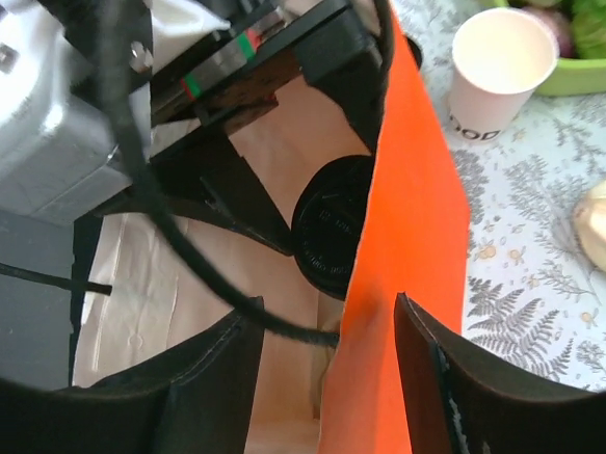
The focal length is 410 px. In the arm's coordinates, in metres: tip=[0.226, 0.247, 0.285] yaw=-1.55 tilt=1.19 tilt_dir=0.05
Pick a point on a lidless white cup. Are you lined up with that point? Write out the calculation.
Lidless white cup: at (504, 49)
Where the gripper would land, going straight down: (356, 356)
Error right in the image ~ 0.150 m
Error up in the image ~ 0.274 m
Image right, in the arm's axes = (cos(yaw), sin(yaw)) = (cos(-1.55), sin(-1.55)) = (0.021, -1.000)
Image up, in the arm's axes = (-sin(yaw), cos(yaw)) = (1.000, 0.021)
Move = error right * image right + error up * image up = 0.150 * (0.021, -1.000) + 0.274 * (1.000, 0.021) = (0.277, -0.144) m
New position = tip + move = (0.226, 0.247) + (0.277, -0.144) = (0.503, 0.103) m
Distance to move = sqrt(0.277**2 + (-0.144)**2) = 0.312 m
Lined up (within 0.02 m)? 0.312 >= 0.02, so no
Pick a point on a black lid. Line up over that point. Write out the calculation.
Black lid: at (328, 215)
Where the gripper would land, going straight down: (356, 356)
Error right in the image ~ -0.008 m
Error up in the image ~ 0.067 m
Image right, in the arm's axes = (cos(yaw), sin(yaw)) = (cos(-1.55), sin(-1.55)) = (0.021, -1.000)
Image up, in the arm's axes = (-sin(yaw), cos(yaw)) = (1.000, 0.021)
Move = error right * image right + error up * image up = -0.008 * (0.021, -1.000) + 0.067 * (1.000, 0.021) = (0.067, 0.009) m
New position = tip + move = (0.226, 0.247) + (0.067, 0.009) = (0.293, 0.256) m
Distance to move = sqrt(0.067**2 + 0.009**2) = 0.068 m
Lined up already (within 0.02 m)? 0.068 >= 0.02, so no
